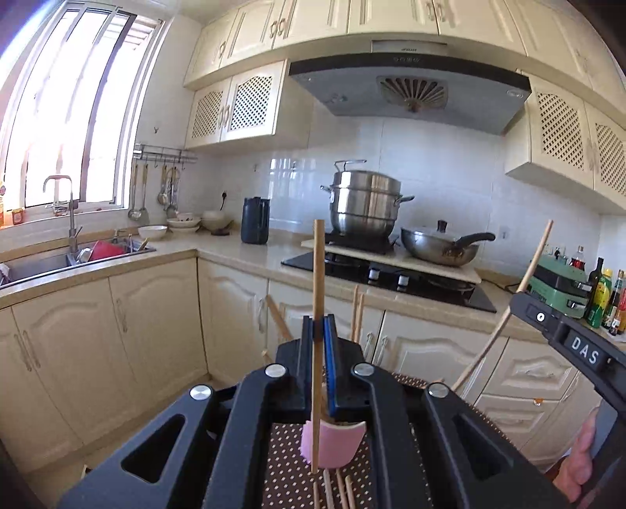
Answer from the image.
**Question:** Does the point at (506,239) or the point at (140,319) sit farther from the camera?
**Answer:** That would be the point at (506,239).

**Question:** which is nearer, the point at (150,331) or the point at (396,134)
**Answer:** The point at (150,331) is the nearer one.

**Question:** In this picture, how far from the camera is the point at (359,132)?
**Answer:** It's about 114.6 cm away.

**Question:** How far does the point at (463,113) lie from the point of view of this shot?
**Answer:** 78.0 cm.

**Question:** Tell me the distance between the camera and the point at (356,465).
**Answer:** I'd estimate 24.9 cm.

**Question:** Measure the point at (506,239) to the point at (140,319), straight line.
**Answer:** About 168.8 cm, straight-line.

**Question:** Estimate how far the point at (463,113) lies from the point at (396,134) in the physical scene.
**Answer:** approx 38.4 cm

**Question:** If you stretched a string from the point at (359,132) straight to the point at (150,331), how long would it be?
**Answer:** I'd say 139.3 cm.

